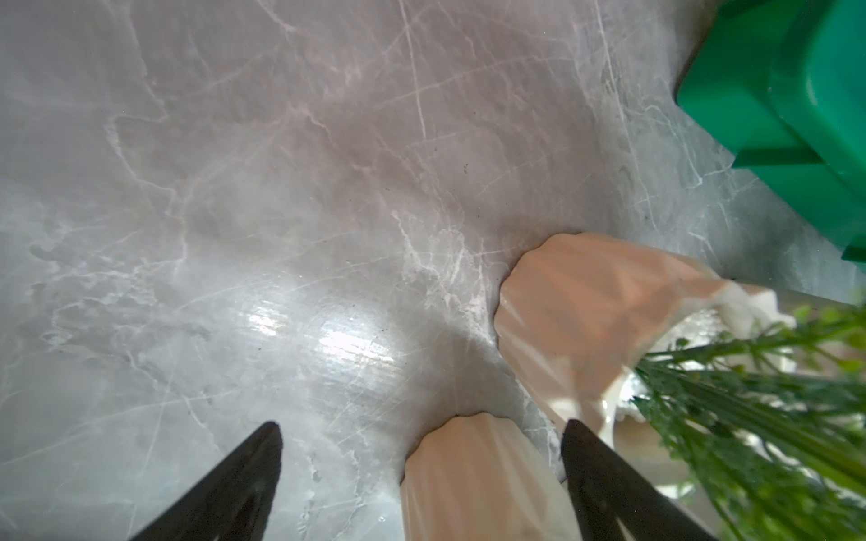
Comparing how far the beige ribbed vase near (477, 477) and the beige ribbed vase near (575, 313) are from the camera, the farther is the beige ribbed vase near (477, 477).
